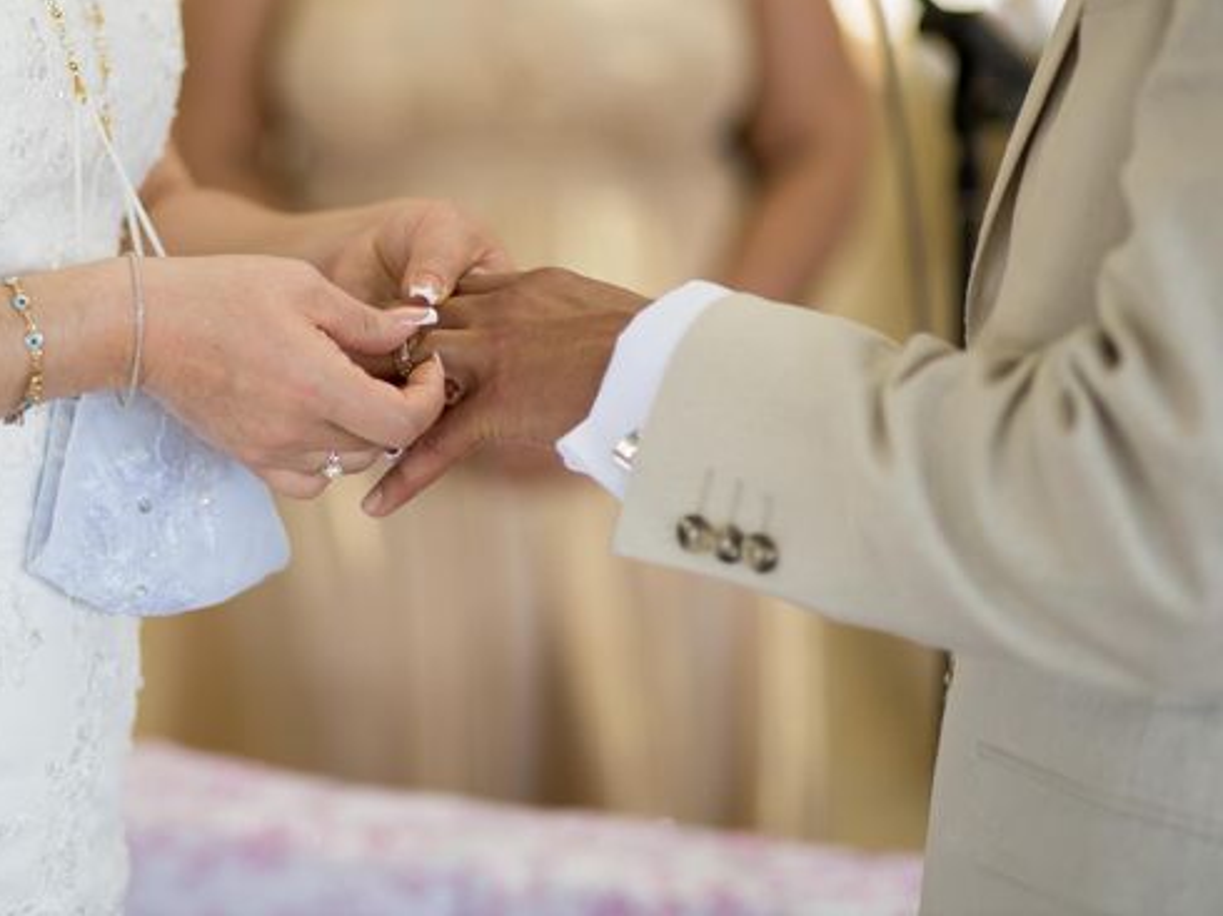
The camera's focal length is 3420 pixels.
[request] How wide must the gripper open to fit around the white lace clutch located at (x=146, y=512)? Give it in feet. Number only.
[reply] 0.3
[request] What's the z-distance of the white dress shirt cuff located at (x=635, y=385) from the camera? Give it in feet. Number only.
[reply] 4.2
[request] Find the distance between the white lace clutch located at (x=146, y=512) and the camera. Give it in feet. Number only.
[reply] 4.6
